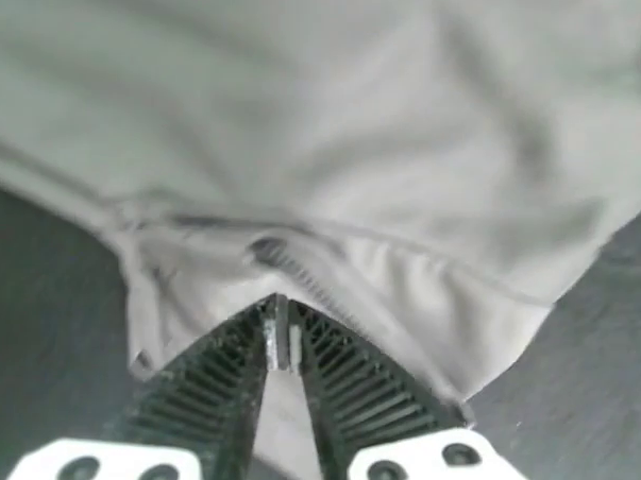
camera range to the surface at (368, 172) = 16 centimetres
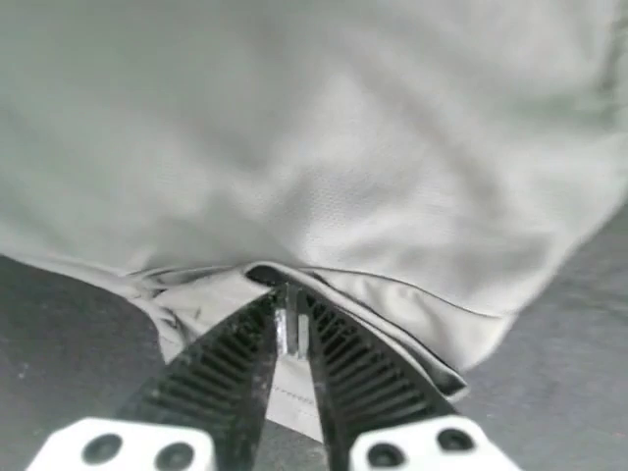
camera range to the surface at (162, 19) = 14 centimetres
